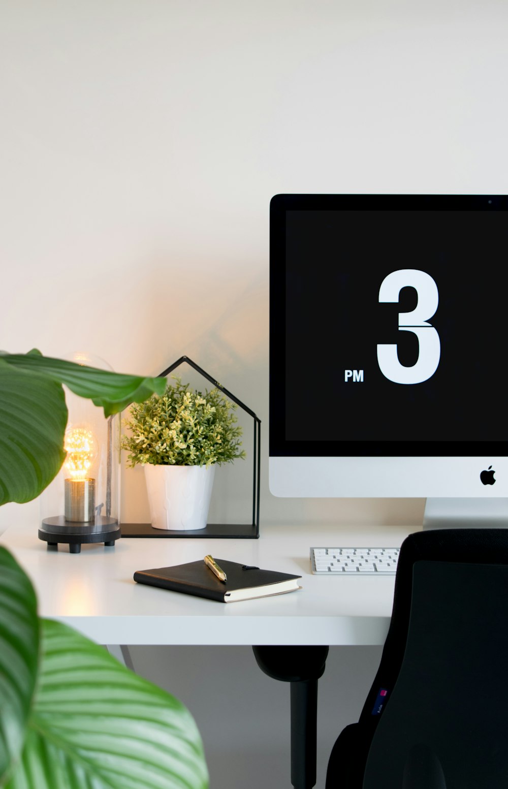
Width of the black wire frame at (212, 526) please. (Unit: m) Tell me briefly.
=> 0.2 meters or so.
What's the depth of the black leather notebook at (219, 589) in this frame in m? Tell me briefly.
=> Roughly 1.2 meters from the viewpoint.
Looking at the picture, what's the actual width of the potted plant at (181, 450) in m? Tell me briefly.
=> That'd be about 0.2 meters.
